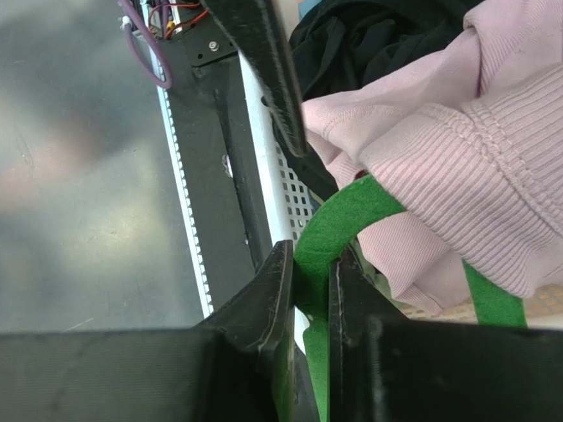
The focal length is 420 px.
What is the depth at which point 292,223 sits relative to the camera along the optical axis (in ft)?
1.120

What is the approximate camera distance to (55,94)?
54.0 cm

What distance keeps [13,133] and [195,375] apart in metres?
0.626

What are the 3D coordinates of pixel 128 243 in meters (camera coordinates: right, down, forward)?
(-0.172, 0.036, 0.485)

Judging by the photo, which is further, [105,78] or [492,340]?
[105,78]

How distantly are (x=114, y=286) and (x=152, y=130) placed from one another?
184 mm

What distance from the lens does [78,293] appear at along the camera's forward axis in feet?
1.636

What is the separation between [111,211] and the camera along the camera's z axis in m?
0.496

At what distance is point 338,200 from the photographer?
0.364 feet

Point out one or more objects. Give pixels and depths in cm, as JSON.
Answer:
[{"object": "ribbed fabric", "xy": [503, 155], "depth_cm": 8.2}]

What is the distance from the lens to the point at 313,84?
0.301 metres

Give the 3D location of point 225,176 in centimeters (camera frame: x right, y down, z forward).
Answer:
(-5.9, -3.7, 45.4)

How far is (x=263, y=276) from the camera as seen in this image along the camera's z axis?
107 millimetres

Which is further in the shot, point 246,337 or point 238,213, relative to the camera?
point 238,213

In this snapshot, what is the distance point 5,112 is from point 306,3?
43.2 cm

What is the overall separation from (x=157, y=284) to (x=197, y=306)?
0.054 metres

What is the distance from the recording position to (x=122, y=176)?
0.496 m

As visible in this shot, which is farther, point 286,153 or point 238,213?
point 238,213
